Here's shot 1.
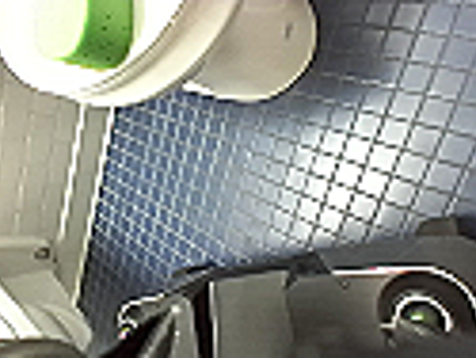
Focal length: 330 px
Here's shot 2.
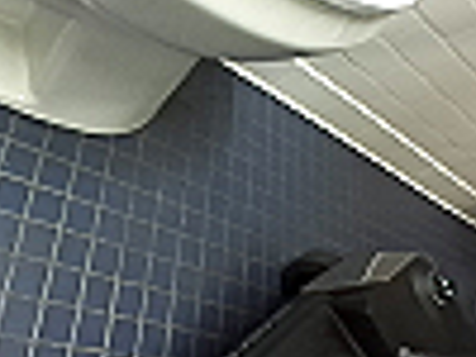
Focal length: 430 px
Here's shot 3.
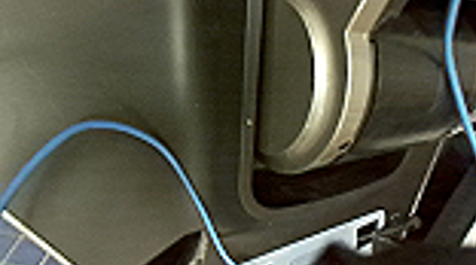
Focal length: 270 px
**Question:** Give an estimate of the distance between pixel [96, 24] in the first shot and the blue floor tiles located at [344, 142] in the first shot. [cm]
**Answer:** 52.1 centimetres

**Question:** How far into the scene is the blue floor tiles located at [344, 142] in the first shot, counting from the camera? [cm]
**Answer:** 70.0 centimetres

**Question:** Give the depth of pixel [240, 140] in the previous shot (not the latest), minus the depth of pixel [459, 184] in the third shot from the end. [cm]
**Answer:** 34.9 centimetres

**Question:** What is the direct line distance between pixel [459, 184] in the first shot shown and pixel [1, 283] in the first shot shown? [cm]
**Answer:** 125.0 centimetres

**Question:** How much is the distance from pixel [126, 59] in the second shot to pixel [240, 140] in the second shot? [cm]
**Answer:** 42.7 centimetres

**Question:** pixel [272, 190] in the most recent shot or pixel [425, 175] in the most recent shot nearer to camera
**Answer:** pixel [272, 190] in the most recent shot

